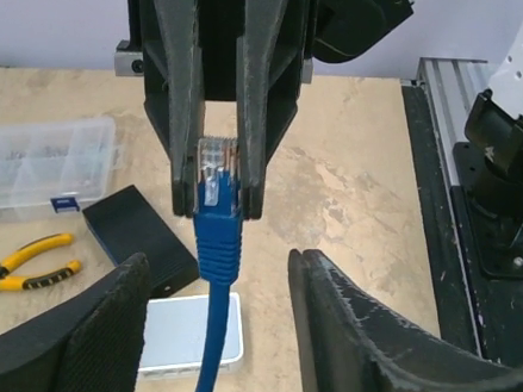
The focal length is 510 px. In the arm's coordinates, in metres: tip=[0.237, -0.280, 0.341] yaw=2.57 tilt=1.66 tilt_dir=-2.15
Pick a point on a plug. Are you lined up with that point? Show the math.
Plug: at (216, 172)
Spot straight below the gripper: (228, 260)
Gap right in the image ≈ -0.001 m
Gap up in the image ≈ 0.010 m
Image right, in the arm's axes = (cos(yaw), sin(yaw)) = (cos(2.57), sin(2.57)) = (-0.841, 0.541)
Image up, in the arm's axes = (-sin(yaw), cos(yaw)) = (-0.541, -0.841)
Move = gap right × image right + gap up × image up = -0.001 × (-0.841, 0.541) + 0.010 × (-0.541, -0.841) = (-0.005, -0.009) m
Target = tip + move = (0.237, -0.280) + (-0.005, -0.009) = (0.232, -0.289) m
Length of the move = √((-0.005)² + (-0.009)²) = 0.010 m
Lined up (within 0.02 m)? 0.010 < 0.02, so yes
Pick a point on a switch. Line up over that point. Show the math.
Switch: at (168, 333)
Spot straight below the gripper: (228, 260)
Gap right in the image ≈ -0.092 m
Gap up in the image ≈ 0.150 m, ignoring height (the point only appears below the landing spot because of the viewpoint)
Image right, in the arm's axes = (cos(yaw), sin(yaw)) = (cos(2.57), sin(2.57)) = (-0.841, 0.541)
Image up, in the arm's axes = (-sin(yaw), cos(yaw)) = (-0.541, -0.841)
Move = gap right × image right + gap up × image up = -0.092 × (-0.841, 0.541) + 0.150 × (-0.541, -0.841) = (-0.004, -0.176) m
Target = tip + move = (0.237, -0.280) + (-0.004, -0.176) = (0.233, -0.456) m
Length of the move = √((-0.004)² + (-0.176)²) = 0.176 m
Lined up before moving (within 0.02 m)? 0.176 ≥ 0.02, so no
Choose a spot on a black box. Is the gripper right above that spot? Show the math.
Black box: at (132, 226)
Spot straight below the gripper: (228, 260)
Gap right in the image ≈ -0.142 m
Gap up in the image ≈ 0.271 m
Image right, in the arm's axes = (cos(yaw), sin(yaw)) = (cos(2.57), sin(2.57)) = (-0.841, 0.541)
Image up, in the arm's axes = (-sin(yaw), cos(yaw)) = (-0.541, -0.841)
Move = gap right × image right + gap up × image up = -0.142 × (-0.841, 0.541) + 0.271 × (-0.541, -0.841) = (-0.027, -0.305) m
Target = tip + move = (0.237, -0.280) + (-0.027, -0.305) = (0.210, -0.585) m
Length of the move = √((-0.027)² + (-0.305)²) = 0.306 m
Lined up (within 0.02 m)? 0.306 ≥ 0.02, so no
